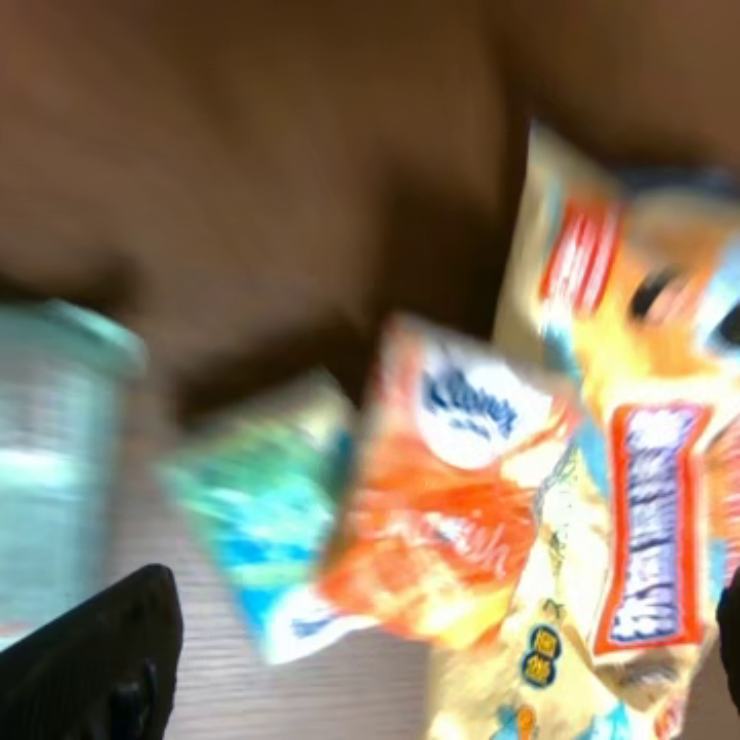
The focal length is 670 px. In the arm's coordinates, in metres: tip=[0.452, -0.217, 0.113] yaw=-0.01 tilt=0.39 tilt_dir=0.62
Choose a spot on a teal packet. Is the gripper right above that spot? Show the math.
Teal packet: at (255, 473)
Going straight down, the gripper lands at: (354, 456)
Error right in the picture ≈ -0.022 m
Error up in the picture ≈ -0.012 m
Picture right, in the arm's axes = (cos(yaw), sin(yaw)) = (cos(-0.01), sin(-0.01)) = (1.000, -0.010)
Picture up, in the arm's axes = (-sin(yaw), cos(yaw)) = (0.010, 1.000)
Move = error right * picture right + error up * picture up = -0.022 * (1.000, -0.010) + (-0.012) * (0.010, 1.000) = (-0.022, -0.012) m
New position = tip + move = (0.452, -0.217) + (-0.022, -0.012) = (0.430, -0.229) m
Distance to move = sqrt((-0.022)^2 + (-0.012)^2) = 0.025 m
Lined up (within 0.02 m)? 0.025 >= 0.02, so no
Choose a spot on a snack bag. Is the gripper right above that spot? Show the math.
Snack bag: at (469, 424)
Going straight down, the gripper lands at: (354, 456)
Error right in the picture ≈ 0.026 m
Error up in the picture ≈ 0.007 m
Picture right, in the arm's axes = (cos(yaw), sin(yaw)) = (cos(-0.01), sin(-0.01)) = (1.000, -0.010)
Picture up, in the arm's axes = (-sin(yaw), cos(yaw)) = (0.010, 1.000)
Move = error right * picture right + error up * picture up = 0.026 * (1.000, -0.010) + 0.007 * (0.010, 1.000) = (0.026, 0.007) m
New position = tip + move = (0.452, -0.217) + (0.026, 0.007) = (0.478, -0.210) m
Distance to move = sqrt(0.026^2 + 0.007^2) = 0.027 m
Lined up (within 0.02 m)? 0.027 >= 0.02, so no
